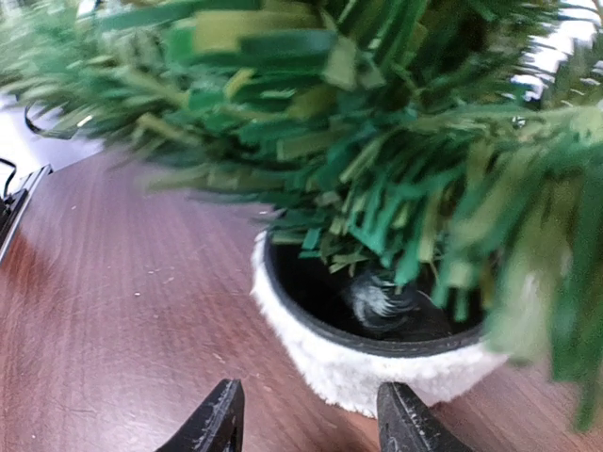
What's the range from the camera to the pot at x=367, y=372? Report lengths in cm. -> approximately 8.6 centimeters
Find the real distance, not the image one, between the point at x=178, y=369 and the pot at x=367, y=372. Report lengths in cm. -> approximately 10.8 centimeters
please estimate depth for the point at x=122, y=395
Report lengths in cm. -> approximately 13.2 centimeters
With the point at x=247, y=352 as zero, what's the depth of the point at x=134, y=240? Report lengths in cm. -> approximately 9.0 centimeters
How far into the scene is the point at x=47, y=338, counting from the camera? Report lengths in cm. -> approximately 16.1 centimeters
Give the depth of the point at x=346, y=369 relative to the camera. Report lengths in cm. -> approximately 9.0 centimeters
Would you say the point at x=482, y=425 or the point at x=178, y=369 is farther from the camera? -> the point at x=178, y=369
Find the distance between the point at x=122, y=395 and the point at x=346, y=369. Report lengths in cm. -> approximately 12.5 centimeters
